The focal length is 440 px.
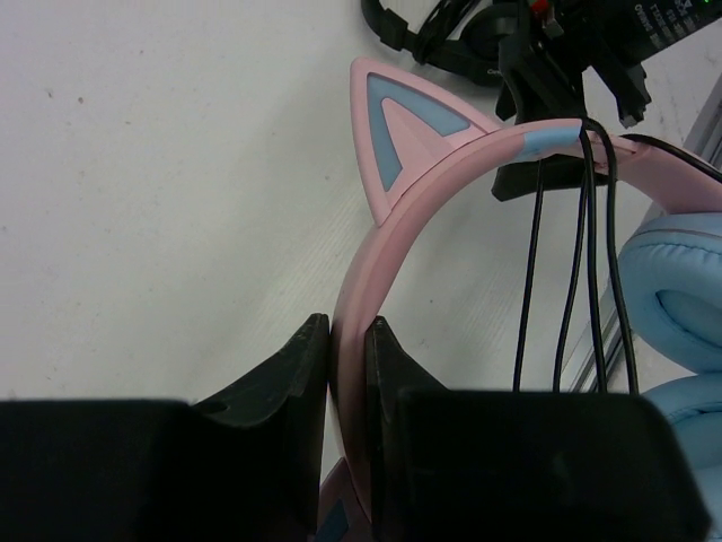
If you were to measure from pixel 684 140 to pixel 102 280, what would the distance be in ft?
1.858

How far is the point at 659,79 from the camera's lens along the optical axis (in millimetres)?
456

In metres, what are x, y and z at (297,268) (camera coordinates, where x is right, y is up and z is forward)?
(-0.057, 0.008, 0.377)

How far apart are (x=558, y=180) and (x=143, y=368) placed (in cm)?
33.1

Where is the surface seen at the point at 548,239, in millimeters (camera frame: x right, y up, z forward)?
(170, 34, 405)

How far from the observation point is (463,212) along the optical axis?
0.402 metres

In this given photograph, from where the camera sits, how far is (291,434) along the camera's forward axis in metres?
0.072

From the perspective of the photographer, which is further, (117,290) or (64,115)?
(64,115)

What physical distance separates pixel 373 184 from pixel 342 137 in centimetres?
29.2

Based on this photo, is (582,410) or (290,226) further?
(290,226)

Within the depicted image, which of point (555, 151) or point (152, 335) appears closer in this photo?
point (555, 151)

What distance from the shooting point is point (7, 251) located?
1.169 feet

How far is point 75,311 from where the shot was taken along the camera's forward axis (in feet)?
1.154

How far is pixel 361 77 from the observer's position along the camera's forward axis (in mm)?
137

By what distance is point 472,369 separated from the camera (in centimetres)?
37.3

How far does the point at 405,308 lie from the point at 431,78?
0.228 metres

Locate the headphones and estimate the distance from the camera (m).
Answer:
(420, 181), 0.135 m

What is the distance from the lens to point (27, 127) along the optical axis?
14.95 inches
